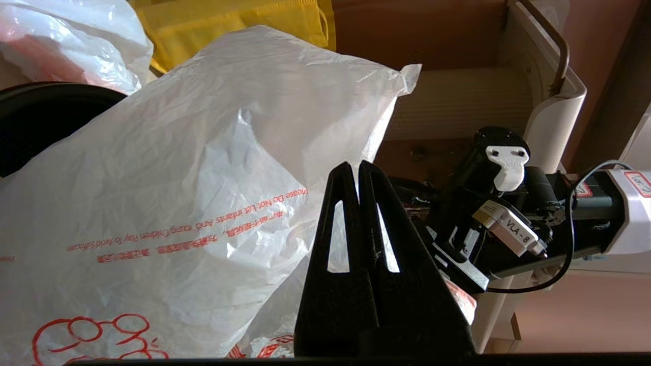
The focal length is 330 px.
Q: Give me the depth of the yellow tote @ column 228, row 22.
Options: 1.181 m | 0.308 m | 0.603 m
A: 0.603 m
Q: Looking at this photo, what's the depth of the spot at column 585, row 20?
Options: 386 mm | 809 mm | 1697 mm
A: 809 mm
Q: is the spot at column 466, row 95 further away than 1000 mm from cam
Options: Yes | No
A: No
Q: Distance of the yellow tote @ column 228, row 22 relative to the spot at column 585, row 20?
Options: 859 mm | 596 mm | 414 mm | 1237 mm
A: 859 mm
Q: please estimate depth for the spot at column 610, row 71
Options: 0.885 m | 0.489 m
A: 0.885 m
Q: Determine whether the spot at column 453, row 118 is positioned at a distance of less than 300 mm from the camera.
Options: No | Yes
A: No
